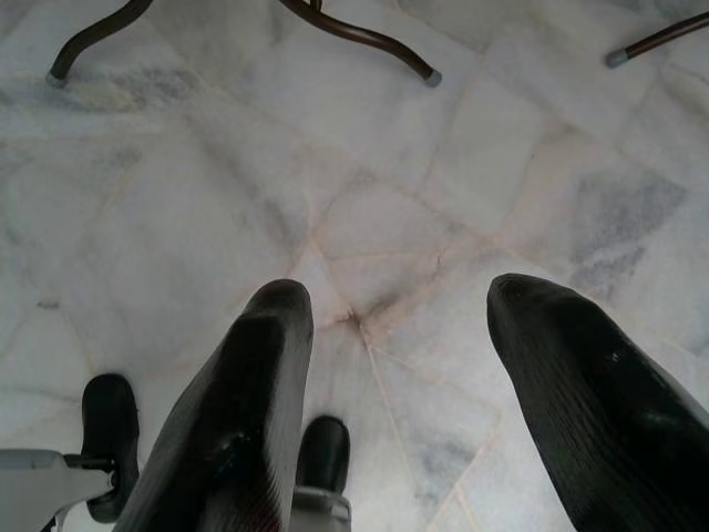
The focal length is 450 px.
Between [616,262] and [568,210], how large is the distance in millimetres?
110

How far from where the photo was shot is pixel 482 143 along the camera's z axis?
2.412 feet

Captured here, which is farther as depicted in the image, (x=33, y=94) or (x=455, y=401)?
(x=33, y=94)

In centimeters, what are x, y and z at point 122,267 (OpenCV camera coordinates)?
(-35.1, 0.7, 67.7)

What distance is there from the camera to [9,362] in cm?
64.5

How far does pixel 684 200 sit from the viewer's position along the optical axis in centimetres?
73.2

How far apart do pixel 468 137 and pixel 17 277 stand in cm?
73.2

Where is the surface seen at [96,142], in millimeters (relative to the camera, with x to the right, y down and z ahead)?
(-412, -193, 713)

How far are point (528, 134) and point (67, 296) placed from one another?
771 millimetres

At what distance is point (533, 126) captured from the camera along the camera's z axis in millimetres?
748

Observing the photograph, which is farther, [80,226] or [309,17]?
[80,226]

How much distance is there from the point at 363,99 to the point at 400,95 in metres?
0.062

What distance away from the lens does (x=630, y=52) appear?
773 millimetres

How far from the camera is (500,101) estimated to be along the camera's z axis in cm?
75.4

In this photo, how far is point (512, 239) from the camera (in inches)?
27.78

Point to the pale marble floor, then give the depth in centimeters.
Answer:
(221,165), 71.1 centimeters

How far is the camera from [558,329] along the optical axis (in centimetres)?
7.2

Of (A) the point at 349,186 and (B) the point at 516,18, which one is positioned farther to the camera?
(B) the point at 516,18
